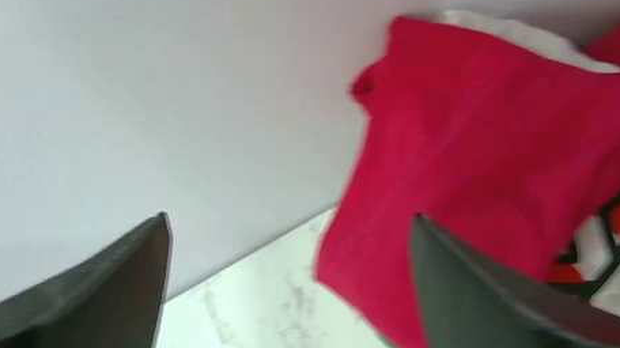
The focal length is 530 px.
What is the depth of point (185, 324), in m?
0.772
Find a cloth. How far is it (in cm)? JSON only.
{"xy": [492, 139], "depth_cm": 34.0}
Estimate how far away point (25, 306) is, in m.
0.086
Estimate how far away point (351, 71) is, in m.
0.426
